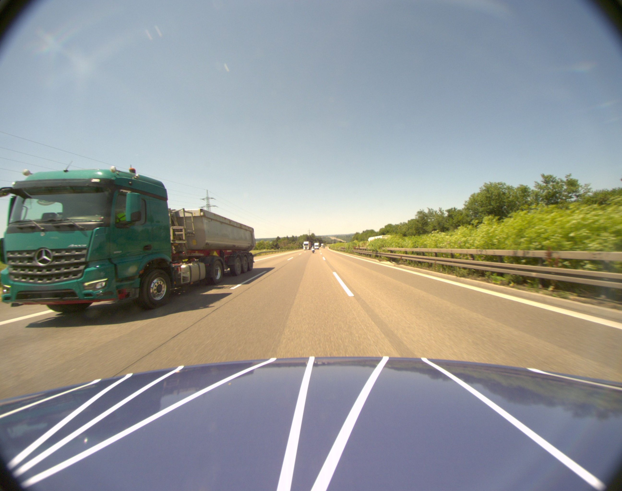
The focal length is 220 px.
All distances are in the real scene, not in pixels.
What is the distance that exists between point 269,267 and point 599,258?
54.6ft

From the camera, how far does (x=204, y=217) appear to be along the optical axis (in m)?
8.74

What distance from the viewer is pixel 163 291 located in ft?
20.1

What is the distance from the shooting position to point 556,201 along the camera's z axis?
3017 cm

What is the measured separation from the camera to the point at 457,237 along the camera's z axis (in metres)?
10.3

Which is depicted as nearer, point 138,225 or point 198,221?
point 138,225

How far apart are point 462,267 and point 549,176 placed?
36454 mm

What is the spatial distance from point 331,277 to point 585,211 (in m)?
8.67

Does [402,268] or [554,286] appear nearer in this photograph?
[554,286]

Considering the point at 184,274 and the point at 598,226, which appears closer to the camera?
the point at 598,226

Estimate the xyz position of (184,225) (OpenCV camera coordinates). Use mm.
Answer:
(-5106, -884, 8711)

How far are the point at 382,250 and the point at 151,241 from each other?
55.3 ft

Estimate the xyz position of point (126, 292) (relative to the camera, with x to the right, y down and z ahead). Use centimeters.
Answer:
(-430, 102, 505)

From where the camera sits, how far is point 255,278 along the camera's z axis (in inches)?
465

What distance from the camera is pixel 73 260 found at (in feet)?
15.1

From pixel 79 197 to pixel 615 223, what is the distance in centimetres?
1172

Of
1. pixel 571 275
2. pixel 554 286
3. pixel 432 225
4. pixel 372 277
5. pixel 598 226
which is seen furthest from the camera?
pixel 432 225

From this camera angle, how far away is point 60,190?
486cm

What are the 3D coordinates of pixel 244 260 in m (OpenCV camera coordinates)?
(-4.21, 0.78, 13.60)

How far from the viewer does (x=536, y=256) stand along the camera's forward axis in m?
6.12

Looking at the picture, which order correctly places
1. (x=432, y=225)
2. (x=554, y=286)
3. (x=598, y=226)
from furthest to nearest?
(x=432, y=225) > (x=554, y=286) > (x=598, y=226)

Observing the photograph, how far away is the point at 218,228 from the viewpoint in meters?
10.1

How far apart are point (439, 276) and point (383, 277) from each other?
2.42 m
